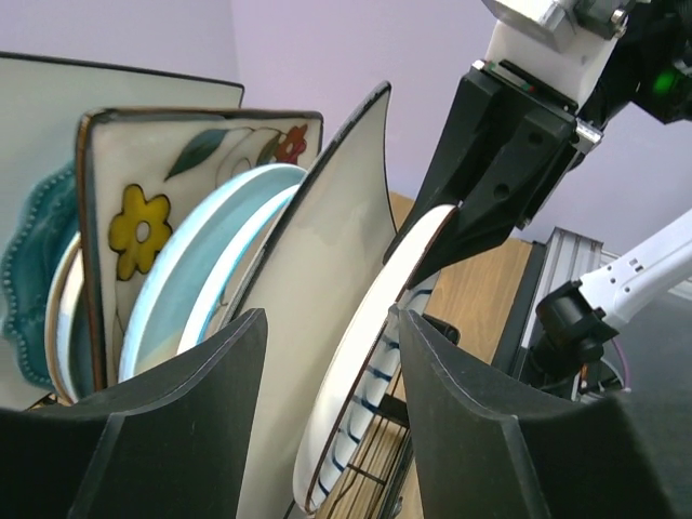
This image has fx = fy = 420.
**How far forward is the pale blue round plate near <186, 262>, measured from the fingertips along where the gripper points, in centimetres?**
4.7 cm

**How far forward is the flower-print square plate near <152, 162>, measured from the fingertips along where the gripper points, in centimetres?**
8.5 cm

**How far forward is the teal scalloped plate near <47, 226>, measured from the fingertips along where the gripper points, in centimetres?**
8.4 cm

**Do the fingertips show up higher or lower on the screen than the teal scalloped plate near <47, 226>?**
lower

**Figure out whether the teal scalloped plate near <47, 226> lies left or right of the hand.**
left

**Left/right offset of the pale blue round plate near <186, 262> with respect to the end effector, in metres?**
left 0.070 m

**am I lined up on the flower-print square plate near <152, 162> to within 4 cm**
nope

